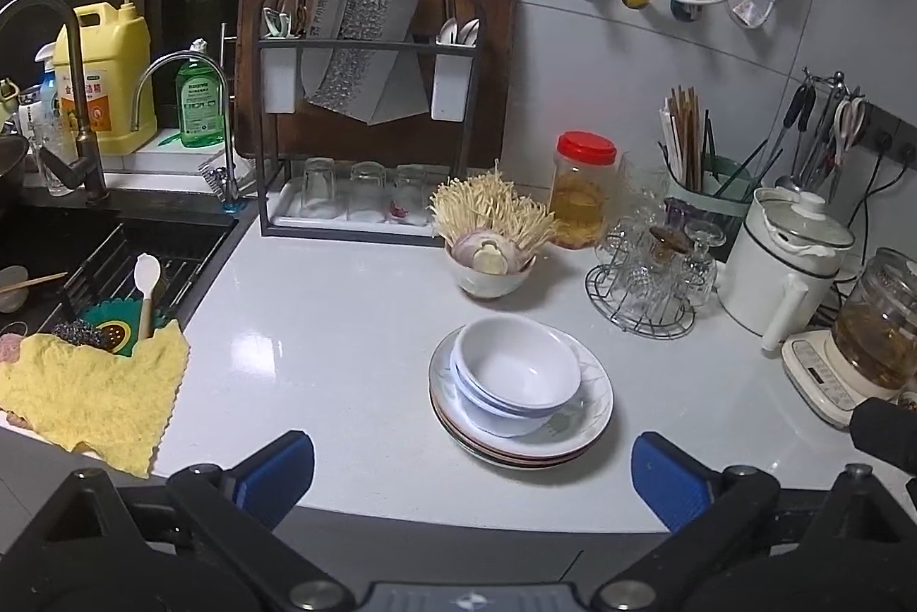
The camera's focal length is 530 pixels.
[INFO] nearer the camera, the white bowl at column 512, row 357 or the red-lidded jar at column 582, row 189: white bowl
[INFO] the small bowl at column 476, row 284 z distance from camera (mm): 639
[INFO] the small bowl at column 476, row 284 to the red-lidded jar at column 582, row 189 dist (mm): 265
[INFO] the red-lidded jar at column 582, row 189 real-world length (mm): 184
